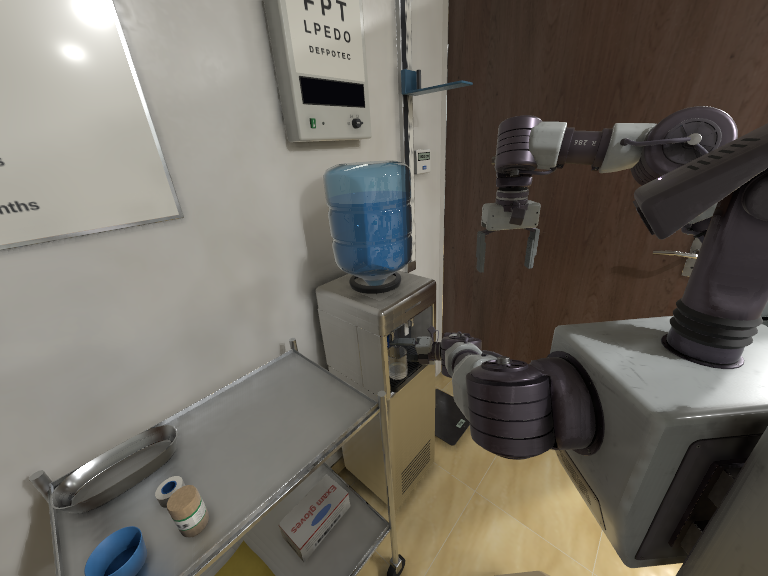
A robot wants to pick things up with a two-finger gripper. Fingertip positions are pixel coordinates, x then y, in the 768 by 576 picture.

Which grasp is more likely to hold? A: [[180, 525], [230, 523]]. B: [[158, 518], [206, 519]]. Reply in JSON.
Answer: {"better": "B", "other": "finger_hits_object"}

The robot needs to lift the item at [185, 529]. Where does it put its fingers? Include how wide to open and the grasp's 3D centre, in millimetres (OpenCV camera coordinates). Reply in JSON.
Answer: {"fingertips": [[166, 526], [207, 494]], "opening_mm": 67, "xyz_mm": [-343, 387, 539]}

